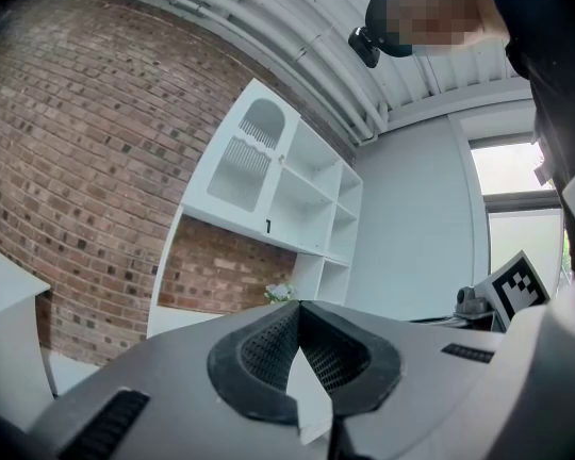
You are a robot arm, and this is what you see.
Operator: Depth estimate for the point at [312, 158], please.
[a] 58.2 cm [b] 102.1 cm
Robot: b
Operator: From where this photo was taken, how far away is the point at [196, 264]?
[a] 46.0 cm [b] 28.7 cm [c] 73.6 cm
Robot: c
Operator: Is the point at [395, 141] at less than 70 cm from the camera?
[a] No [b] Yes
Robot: a
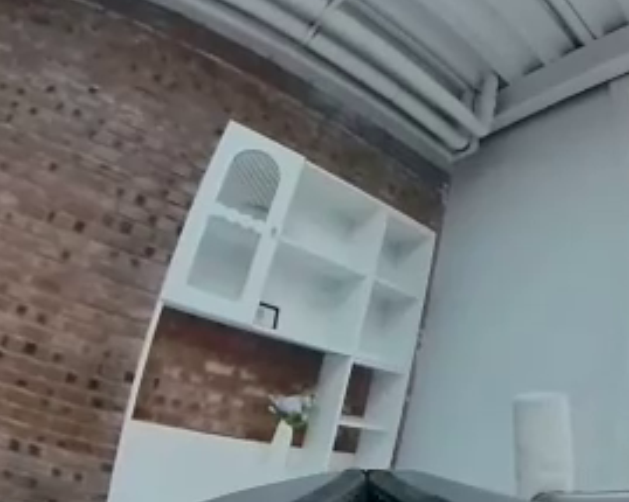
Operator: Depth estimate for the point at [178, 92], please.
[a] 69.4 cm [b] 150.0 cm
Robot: b
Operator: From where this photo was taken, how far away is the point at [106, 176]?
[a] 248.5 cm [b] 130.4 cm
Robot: b
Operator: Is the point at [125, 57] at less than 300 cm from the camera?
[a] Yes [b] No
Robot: a
